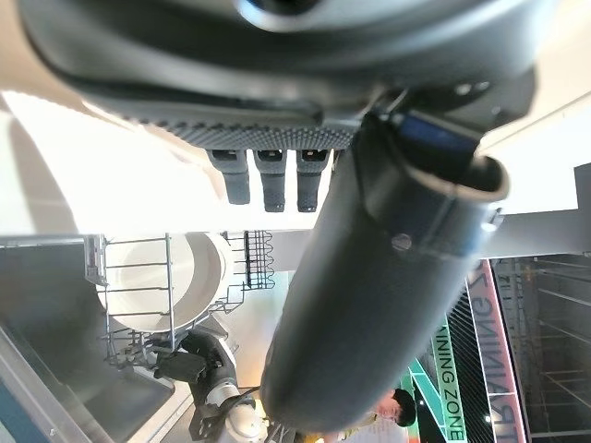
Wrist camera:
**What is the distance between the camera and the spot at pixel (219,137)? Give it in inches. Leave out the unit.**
2.8

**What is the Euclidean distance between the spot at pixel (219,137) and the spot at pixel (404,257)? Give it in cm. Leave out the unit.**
5.4

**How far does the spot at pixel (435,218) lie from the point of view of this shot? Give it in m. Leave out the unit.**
0.056

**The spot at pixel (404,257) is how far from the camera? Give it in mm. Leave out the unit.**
61

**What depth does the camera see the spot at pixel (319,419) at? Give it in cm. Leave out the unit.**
9.0

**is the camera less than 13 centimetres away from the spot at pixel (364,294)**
Yes.

